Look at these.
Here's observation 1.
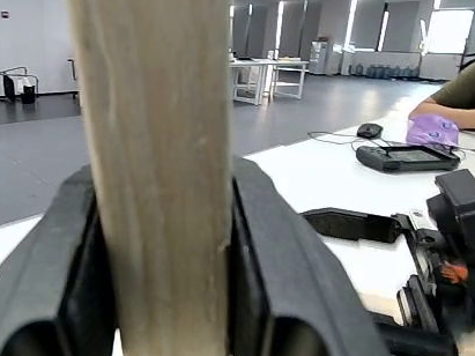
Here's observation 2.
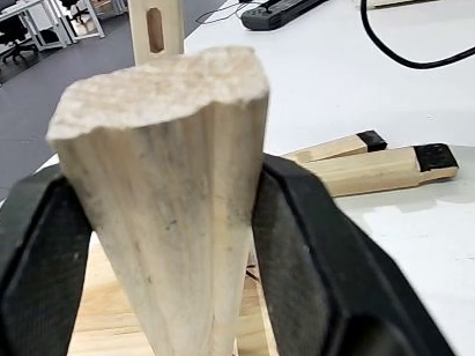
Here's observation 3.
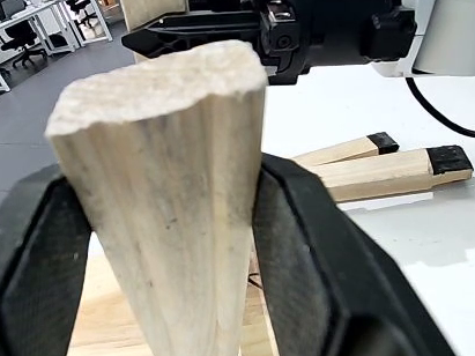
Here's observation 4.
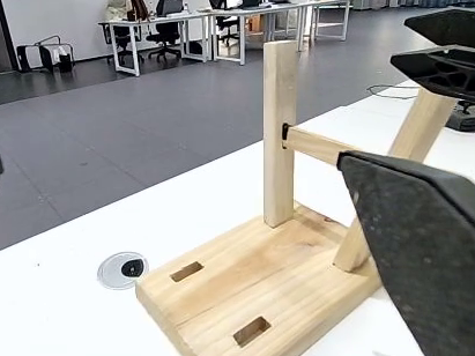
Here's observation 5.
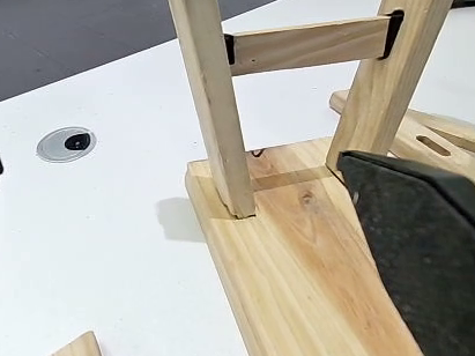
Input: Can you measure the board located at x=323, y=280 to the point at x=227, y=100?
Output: Roughly 124 mm.
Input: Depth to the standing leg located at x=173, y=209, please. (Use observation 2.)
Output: It's about 84 mm away.
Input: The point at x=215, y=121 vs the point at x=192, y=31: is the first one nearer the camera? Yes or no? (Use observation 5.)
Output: no
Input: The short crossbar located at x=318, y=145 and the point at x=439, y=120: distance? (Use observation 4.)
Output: My estimate is 95 mm.
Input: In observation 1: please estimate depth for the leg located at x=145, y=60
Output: Roughly 54 mm from the viewpoint.
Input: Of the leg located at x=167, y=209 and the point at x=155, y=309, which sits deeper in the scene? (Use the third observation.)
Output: That would be the point at x=155, y=309.
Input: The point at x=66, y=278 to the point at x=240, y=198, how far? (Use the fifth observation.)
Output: I get 135 mm.
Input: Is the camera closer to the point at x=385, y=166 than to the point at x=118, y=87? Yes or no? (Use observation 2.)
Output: no
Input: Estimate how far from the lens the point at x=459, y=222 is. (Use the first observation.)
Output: 216 mm.
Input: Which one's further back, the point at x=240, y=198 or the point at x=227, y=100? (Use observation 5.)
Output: Farther: the point at x=240, y=198
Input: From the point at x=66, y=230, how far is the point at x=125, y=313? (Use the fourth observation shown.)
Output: Roughly 185 mm.
